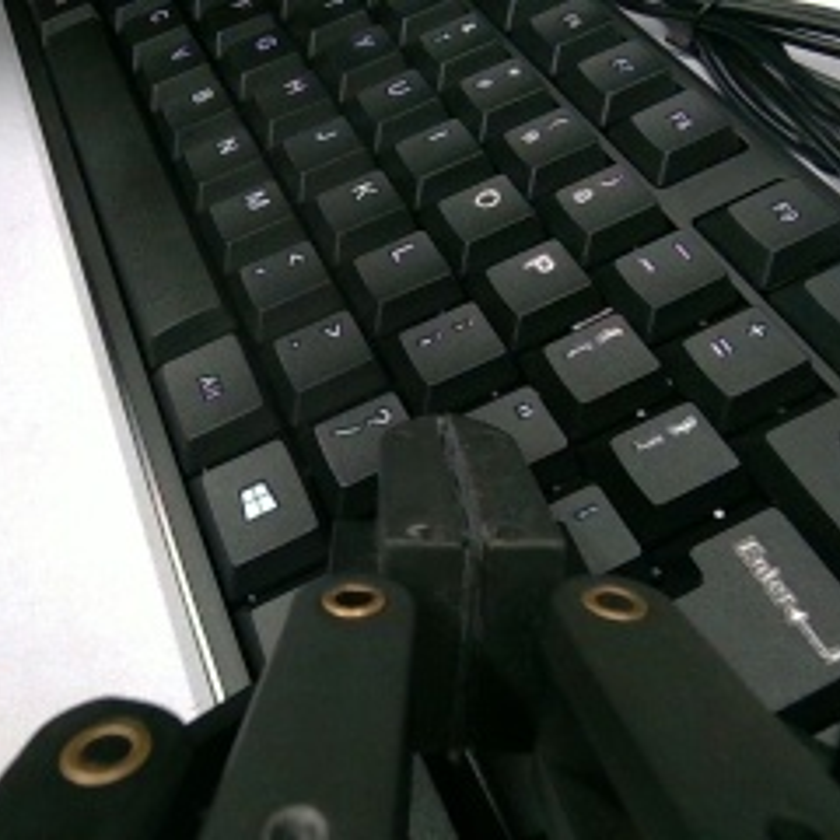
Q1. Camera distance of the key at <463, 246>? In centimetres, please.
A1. Estimated at 14 cm.

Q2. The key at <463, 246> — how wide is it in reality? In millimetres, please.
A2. 17 mm wide.

